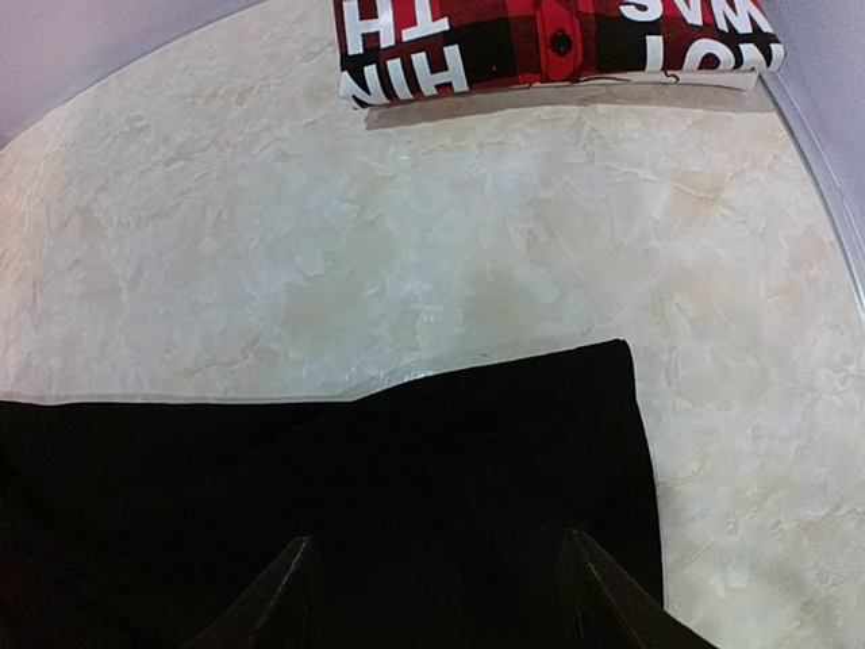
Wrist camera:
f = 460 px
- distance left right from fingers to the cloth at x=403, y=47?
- Left 2 cm.
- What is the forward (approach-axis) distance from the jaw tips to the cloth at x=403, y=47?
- Approximately 21 cm.
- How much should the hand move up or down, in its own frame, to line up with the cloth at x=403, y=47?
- Up 13 cm.
